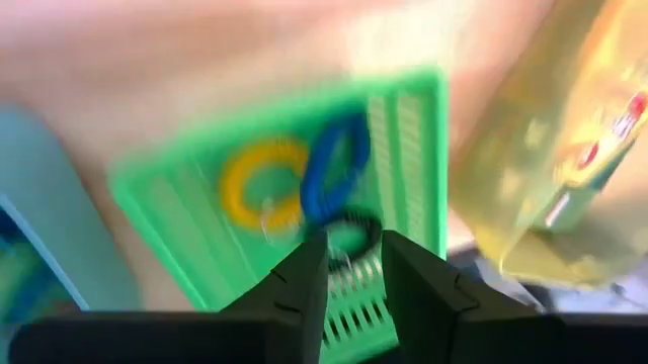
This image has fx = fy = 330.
Need to know the nearer one: the surface at (438, 36) or the surface at (382, 304). Answer in a sentence.
Between the surface at (438, 36) and the surface at (382, 304), the lens is nearest to the surface at (438, 36).

what is distance of the surface at (616, 40) to the camera
Answer in a sentence.
Along the camera's viewing axis, the surface at (616, 40) is 15 centimetres out.

So how much further back is the surface at (463, 194) than the surface at (464, 30), then? Answer in a sentence.
From the viewpoint, the surface at (463, 194) is farther than the surface at (464, 30) by approximately 4 centimetres.

Find which of the surface at (590, 138) and the surface at (394, 284) lies farther from the camera. Answer in a sentence.
In terms of distance to the camera, between the surface at (590, 138) and the surface at (394, 284) the larger belongs to the surface at (590, 138).

